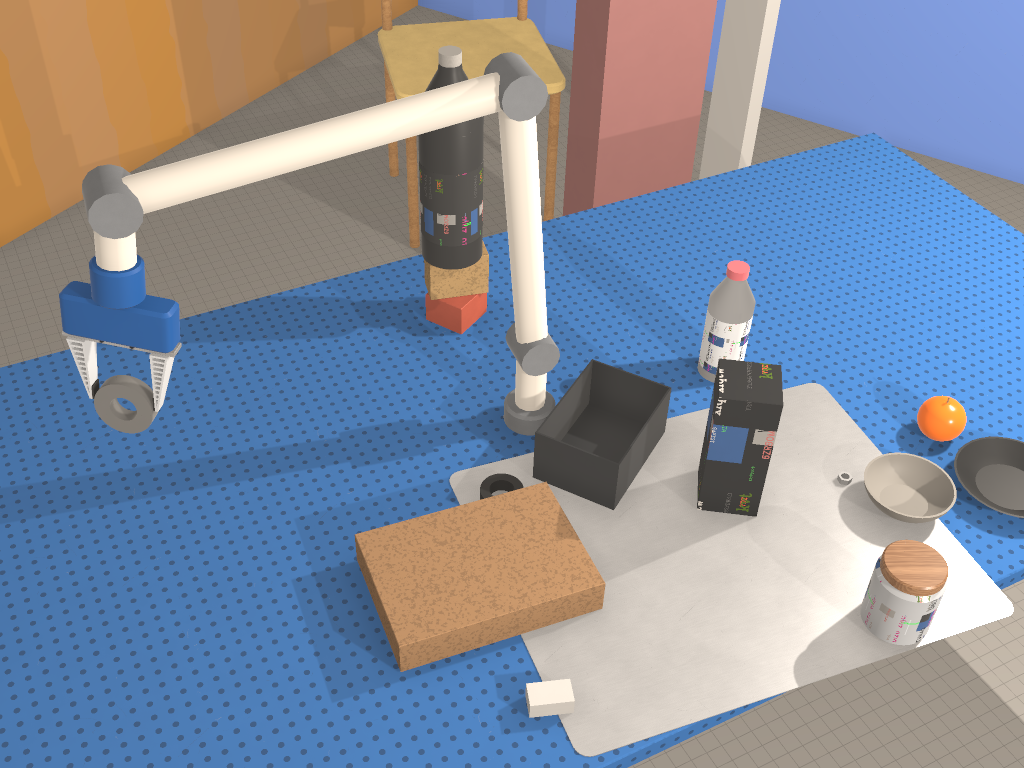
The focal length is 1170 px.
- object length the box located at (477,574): 0.25 meters.
